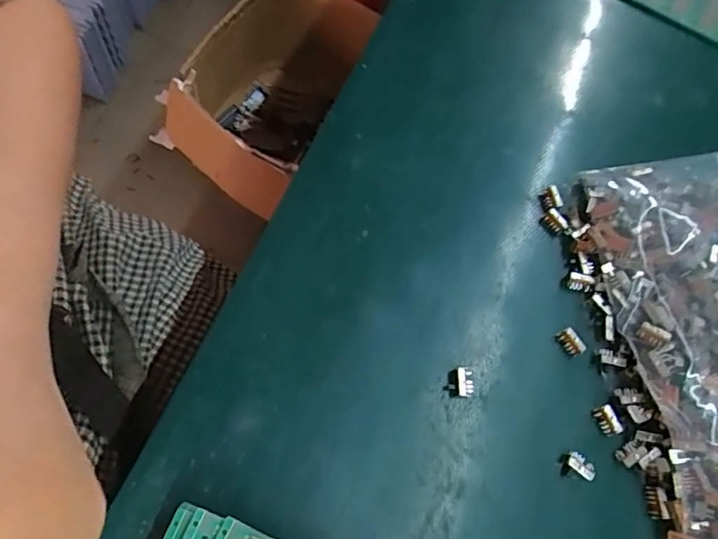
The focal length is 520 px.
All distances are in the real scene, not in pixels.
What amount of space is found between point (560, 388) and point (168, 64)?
42.28 inches

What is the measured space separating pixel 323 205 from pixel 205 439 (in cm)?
12.5

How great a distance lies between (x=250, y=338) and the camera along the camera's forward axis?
24.2cm

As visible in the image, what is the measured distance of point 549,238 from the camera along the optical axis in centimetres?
28.7

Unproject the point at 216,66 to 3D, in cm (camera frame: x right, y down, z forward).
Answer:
(-32.6, -46.3, 119.4)

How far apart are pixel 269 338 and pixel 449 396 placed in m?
0.09

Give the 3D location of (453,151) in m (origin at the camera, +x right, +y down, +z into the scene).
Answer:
(0.055, -0.068, 0.304)

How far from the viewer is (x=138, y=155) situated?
100.3 centimetres

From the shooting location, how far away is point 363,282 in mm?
260

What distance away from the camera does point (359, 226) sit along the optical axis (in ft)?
0.88

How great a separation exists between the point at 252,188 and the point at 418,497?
698 millimetres

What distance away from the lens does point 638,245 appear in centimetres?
26.6

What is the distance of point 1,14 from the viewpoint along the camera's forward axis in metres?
0.23

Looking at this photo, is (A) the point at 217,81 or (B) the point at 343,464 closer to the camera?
(B) the point at 343,464

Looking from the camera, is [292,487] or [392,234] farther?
[392,234]

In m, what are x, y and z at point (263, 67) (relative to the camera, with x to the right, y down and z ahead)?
(-0.209, -0.441, 1.146)

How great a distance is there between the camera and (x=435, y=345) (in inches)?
10.04

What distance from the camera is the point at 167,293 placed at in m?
0.37

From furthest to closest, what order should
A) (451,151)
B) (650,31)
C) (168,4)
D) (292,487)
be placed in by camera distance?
(168,4) → (650,31) → (451,151) → (292,487)

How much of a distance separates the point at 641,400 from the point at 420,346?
0.11 metres

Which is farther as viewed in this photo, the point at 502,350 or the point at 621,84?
the point at 621,84

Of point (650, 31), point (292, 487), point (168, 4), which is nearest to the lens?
point (292, 487)

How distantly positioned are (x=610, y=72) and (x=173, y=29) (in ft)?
3.38
